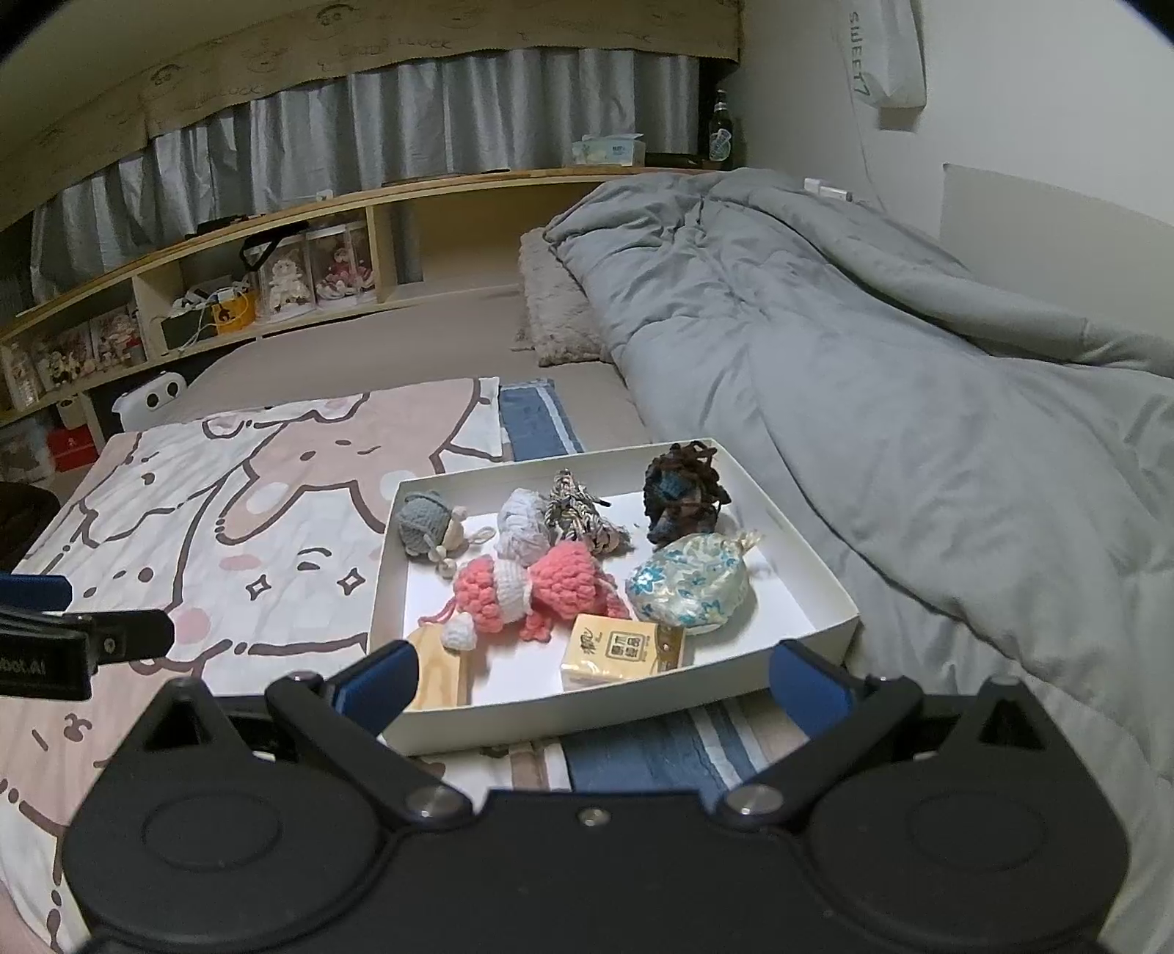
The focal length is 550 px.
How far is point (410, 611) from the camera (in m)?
0.415
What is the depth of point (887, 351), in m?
0.481
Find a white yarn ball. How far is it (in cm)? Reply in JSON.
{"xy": [523, 538], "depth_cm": 43.2}
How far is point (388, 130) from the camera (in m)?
1.179
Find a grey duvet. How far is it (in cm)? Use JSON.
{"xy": [968, 445], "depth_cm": 34.0}
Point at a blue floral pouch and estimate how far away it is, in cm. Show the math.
Location: (695, 581)
Opposite edges: (626, 584), (749, 584)
Span in pixels = 749 - 626 = 123 px
Physical span ≈ 9.2 cm
Depth = focal length × physical span / span in pixels = 550 × 9.2 / 123 = 41.1 cm
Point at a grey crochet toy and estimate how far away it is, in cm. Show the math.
Location: (430, 528)
Opposite edges: (422, 557), (455, 507)
Span in pixels = √((455 - 422)² + (557 - 507)²) = 60 px
Physical span ≈ 5.2 cm
Depth = focal length × physical span / span in pixels = 550 × 5.2 / 60 = 47.7 cm
